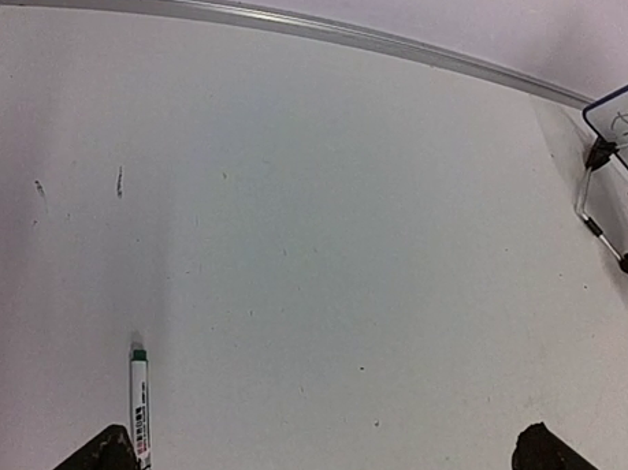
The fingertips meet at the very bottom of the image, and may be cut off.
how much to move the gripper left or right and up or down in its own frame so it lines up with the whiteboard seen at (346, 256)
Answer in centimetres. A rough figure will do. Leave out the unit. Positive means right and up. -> (1, -10)
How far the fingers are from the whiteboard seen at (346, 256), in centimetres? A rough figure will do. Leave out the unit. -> 28
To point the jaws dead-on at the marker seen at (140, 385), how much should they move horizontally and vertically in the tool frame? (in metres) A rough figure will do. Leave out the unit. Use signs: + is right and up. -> (-0.12, -0.13)
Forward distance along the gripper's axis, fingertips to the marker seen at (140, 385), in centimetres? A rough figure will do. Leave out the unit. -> 13
